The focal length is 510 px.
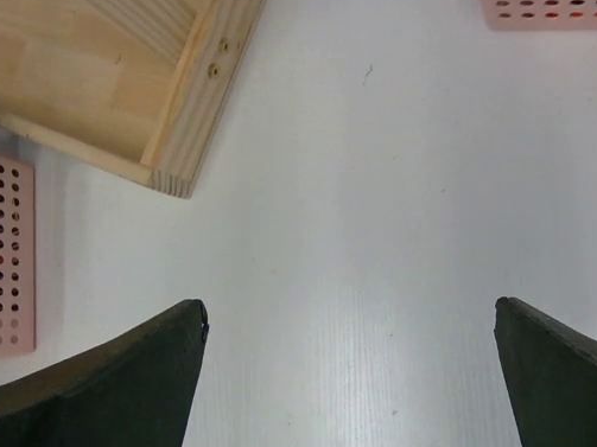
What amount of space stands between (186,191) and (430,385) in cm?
25.6

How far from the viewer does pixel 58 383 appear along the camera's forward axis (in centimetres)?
8.9

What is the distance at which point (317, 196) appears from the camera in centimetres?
40.3

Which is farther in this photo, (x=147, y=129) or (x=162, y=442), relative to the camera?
(x=147, y=129)

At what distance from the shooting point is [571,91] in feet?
1.078

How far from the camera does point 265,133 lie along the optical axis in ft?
1.426

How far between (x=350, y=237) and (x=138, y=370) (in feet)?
0.943

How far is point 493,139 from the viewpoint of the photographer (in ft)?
1.140

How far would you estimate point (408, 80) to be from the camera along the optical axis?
1.259 feet

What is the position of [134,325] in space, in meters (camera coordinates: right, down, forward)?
(-0.143, 0.091, 0.465)

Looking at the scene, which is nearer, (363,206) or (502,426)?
(502,426)

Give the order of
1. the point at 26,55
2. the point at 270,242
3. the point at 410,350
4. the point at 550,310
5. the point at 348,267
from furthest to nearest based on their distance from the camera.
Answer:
the point at 26,55 → the point at 270,242 → the point at 348,267 → the point at 410,350 → the point at 550,310

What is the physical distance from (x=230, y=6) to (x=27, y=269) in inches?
12.44

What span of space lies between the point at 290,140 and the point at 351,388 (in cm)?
20.0

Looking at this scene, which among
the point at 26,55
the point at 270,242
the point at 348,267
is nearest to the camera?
the point at 348,267

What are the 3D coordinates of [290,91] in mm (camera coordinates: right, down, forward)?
(-6, -108, 431)

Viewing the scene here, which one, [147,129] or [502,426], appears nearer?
[502,426]

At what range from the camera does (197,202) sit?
45.5cm

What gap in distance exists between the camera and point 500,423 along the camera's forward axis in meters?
0.315

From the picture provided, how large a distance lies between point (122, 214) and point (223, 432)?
0.716ft

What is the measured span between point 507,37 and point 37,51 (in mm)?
475

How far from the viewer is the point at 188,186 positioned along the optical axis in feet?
1.482

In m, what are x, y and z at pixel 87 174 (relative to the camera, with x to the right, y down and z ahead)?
(-0.202, -0.046, 0.520)
